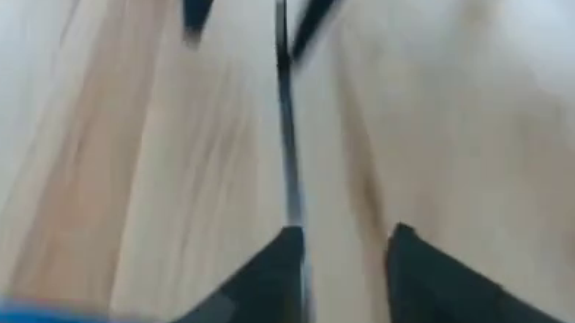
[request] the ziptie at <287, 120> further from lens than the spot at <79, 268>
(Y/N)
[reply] Y
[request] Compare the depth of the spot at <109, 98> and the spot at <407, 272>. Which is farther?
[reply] the spot at <109, 98>
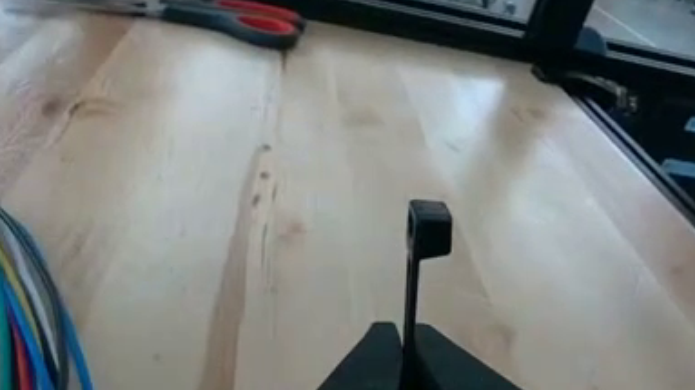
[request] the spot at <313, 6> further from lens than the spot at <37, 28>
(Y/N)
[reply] Y
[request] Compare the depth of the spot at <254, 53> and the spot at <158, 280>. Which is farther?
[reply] the spot at <254, 53>
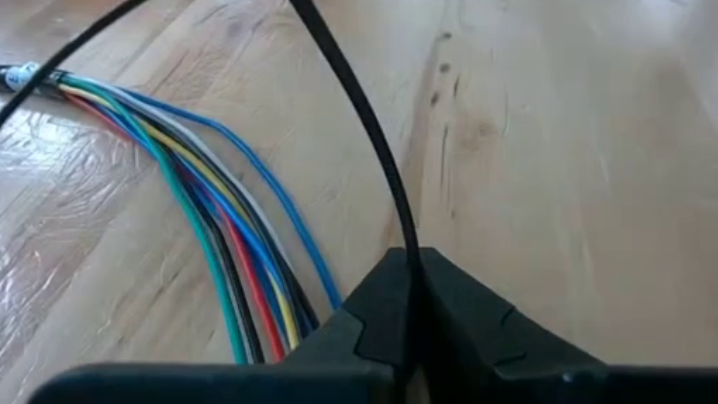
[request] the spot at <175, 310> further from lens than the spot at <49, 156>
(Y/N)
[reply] N
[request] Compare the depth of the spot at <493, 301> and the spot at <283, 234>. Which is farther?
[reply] the spot at <283, 234>
